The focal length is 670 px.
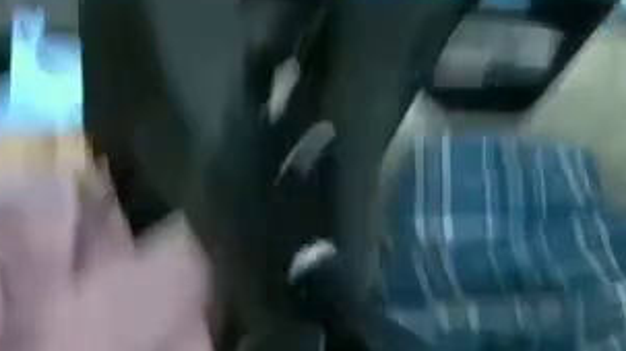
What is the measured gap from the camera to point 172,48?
0.13m

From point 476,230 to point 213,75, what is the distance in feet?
1.11

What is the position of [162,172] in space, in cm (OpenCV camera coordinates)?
(-3.3, -0.1, 14.3)

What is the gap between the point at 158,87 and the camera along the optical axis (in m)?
0.13

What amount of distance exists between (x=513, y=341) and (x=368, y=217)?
0.32 meters

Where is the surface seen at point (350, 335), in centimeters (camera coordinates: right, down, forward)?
(0.5, 2.2, 9.3)

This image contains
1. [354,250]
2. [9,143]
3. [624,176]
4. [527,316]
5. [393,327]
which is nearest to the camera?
[393,327]

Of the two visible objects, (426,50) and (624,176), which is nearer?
(426,50)

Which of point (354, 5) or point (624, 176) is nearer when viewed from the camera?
point (354, 5)

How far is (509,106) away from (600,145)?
353mm

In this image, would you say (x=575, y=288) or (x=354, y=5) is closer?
(x=354, y=5)

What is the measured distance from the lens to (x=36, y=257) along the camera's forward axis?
0.47m

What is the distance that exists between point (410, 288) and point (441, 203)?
6.1 centimetres

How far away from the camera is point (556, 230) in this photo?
1.449 ft

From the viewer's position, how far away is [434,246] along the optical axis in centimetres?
44.0

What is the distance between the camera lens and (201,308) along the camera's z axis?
18.64 inches

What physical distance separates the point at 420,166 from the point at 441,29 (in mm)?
299

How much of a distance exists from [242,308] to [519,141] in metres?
0.39

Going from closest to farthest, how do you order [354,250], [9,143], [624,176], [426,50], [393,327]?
[393,327] < [354,250] < [426,50] < [624,176] < [9,143]

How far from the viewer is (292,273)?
0.12 metres

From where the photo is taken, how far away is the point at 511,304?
16.40 inches

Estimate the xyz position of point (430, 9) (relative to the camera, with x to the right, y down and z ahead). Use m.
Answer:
(0.027, -0.038, 0.159)

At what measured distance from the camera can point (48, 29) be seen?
14.9 cm
